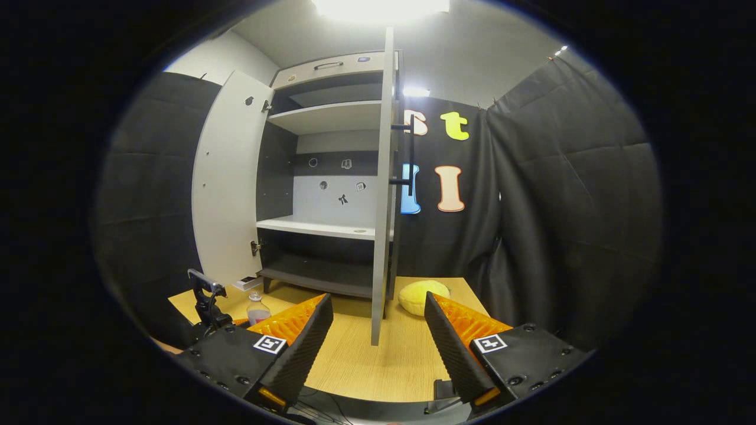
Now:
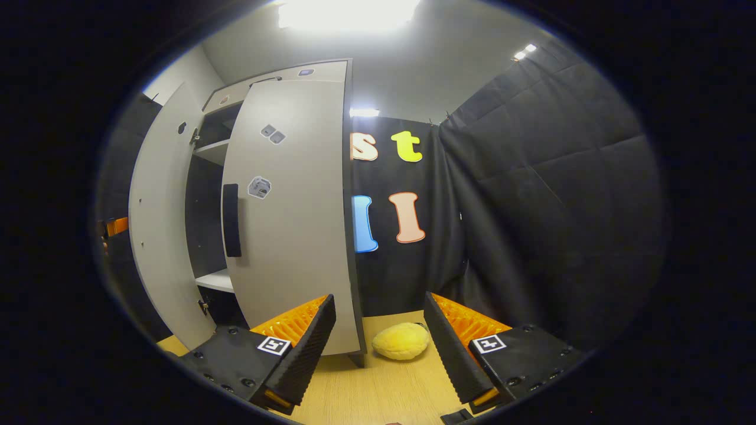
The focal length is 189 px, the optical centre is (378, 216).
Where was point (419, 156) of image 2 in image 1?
[466, 135]
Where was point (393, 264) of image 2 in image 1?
[432, 229]
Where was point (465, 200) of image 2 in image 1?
[504, 180]
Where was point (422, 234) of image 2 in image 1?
[461, 205]
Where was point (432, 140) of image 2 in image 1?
[479, 121]
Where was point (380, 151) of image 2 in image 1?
[430, 128]
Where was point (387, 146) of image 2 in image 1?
[436, 123]
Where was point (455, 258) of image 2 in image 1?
[489, 234]
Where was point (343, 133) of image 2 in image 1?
[400, 109]
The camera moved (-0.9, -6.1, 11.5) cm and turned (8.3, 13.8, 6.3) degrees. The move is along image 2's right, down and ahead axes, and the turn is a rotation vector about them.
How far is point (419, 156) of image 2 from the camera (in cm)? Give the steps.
Same point in image 1: (466, 135)
Lens distortion: too large to triangulate
Depth by eye ~ 111.8 cm
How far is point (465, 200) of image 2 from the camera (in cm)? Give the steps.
Same point in image 1: (504, 180)
Lens distortion: too large to triangulate
Depth by eye ~ 99.5 cm
